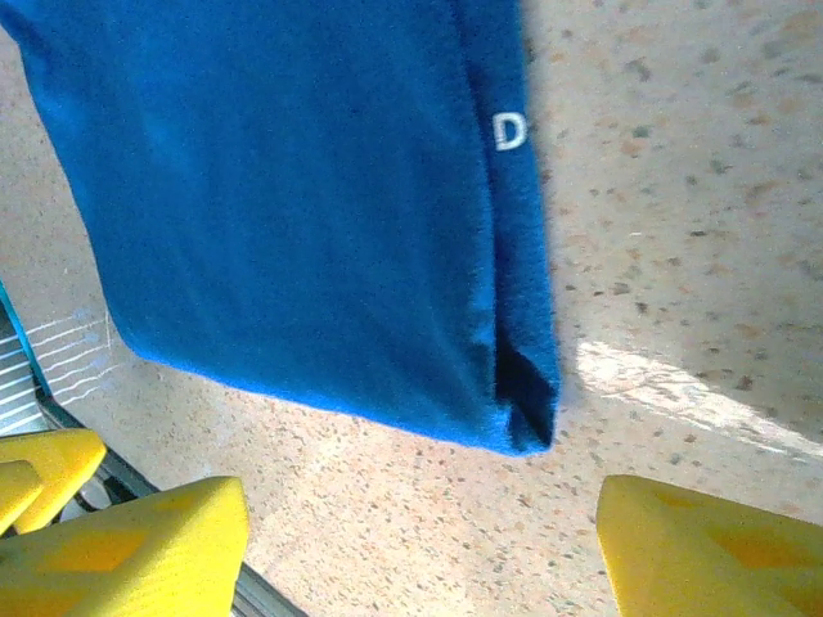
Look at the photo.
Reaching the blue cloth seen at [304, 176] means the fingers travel 3 cm left, 4 cm up and 8 cm forward.
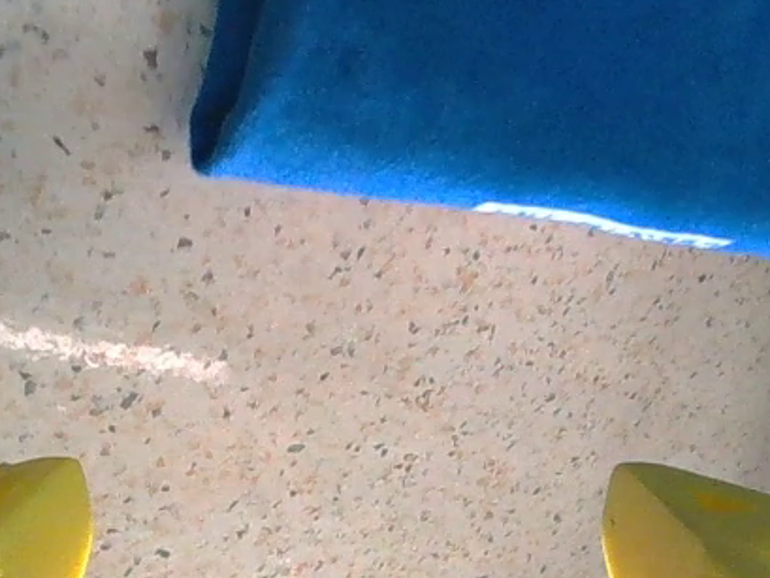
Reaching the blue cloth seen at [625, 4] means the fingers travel 6 cm right, 5 cm up and 9 cm forward.
